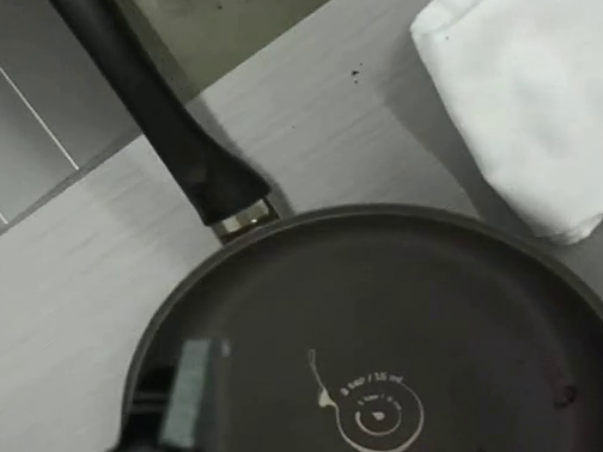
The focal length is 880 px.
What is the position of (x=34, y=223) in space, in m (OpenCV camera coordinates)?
(-0.174, -0.002, 0.572)

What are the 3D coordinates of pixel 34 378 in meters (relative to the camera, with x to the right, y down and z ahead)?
(-0.187, 0.107, 0.609)

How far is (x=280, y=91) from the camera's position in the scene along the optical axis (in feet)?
1.72

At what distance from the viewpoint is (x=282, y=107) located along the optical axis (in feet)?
1.73

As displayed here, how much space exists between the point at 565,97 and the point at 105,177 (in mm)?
279

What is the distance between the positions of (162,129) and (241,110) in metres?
0.08

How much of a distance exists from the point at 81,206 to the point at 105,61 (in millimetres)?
140

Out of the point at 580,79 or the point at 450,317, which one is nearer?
the point at 580,79

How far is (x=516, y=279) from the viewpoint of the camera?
0.53 meters

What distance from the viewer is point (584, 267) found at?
0.53m

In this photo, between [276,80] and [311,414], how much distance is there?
0.721 feet

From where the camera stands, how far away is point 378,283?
0.54m

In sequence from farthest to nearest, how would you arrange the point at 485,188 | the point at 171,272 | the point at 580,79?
1. the point at 171,272
2. the point at 485,188
3. the point at 580,79

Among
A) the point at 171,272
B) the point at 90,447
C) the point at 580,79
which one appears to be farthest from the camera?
the point at 90,447

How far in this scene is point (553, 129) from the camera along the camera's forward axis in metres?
0.48

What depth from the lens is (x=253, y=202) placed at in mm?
491

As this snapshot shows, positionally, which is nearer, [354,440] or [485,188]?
[485,188]

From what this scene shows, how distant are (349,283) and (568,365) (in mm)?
144

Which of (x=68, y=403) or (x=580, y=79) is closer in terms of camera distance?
(x=580, y=79)

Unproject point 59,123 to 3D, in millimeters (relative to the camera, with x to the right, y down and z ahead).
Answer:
(-312, -131, 1139)

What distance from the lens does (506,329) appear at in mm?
543

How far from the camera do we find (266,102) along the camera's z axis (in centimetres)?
52.7

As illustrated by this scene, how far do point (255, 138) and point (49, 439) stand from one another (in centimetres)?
27.2
